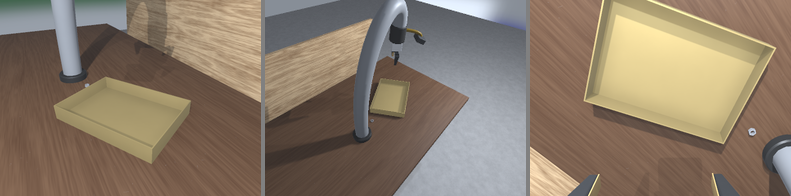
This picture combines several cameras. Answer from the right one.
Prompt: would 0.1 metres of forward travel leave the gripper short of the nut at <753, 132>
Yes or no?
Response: Yes

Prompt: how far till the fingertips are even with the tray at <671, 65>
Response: 25.7 centimetres

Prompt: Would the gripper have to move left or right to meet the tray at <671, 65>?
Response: Right

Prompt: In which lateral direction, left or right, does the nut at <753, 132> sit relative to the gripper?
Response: Right

